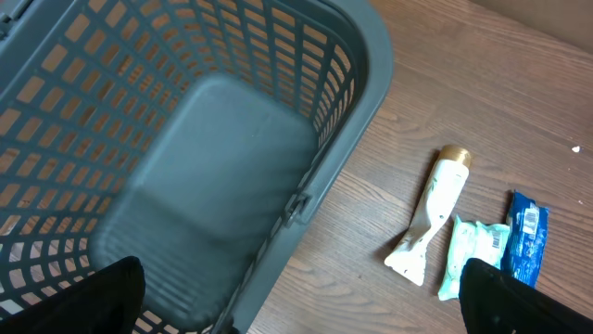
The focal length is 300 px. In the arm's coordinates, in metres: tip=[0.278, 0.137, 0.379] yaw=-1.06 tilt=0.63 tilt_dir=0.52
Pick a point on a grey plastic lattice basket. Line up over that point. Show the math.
Grey plastic lattice basket: at (372, 56)
Going straight down, the gripper lands at: (297, 249)
Error right in the picture ~ 0.049 m
Error up in the picture ~ 0.126 m
Picture right, in the arm's axes = (cos(yaw), sin(yaw)) = (cos(-1.06), sin(-1.06)) = (0.489, -0.872)
Picture up, in the arm's axes = (-sin(yaw), cos(yaw)) = (0.872, 0.489)
Move = error right * picture right + error up * picture up = 0.049 * (0.489, -0.872) + 0.126 * (0.872, 0.489) = (0.134, 0.019) m
Target = tip + move = (0.278, 0.137) + (0.134, 0.019) = (0.412, 0.156) m
Distance to move = sqrt(0.134**2 + 0.019**2) = 0.135 m
Lined up before the move (within 0.02 m)? 0.135 >= 0.02, so no
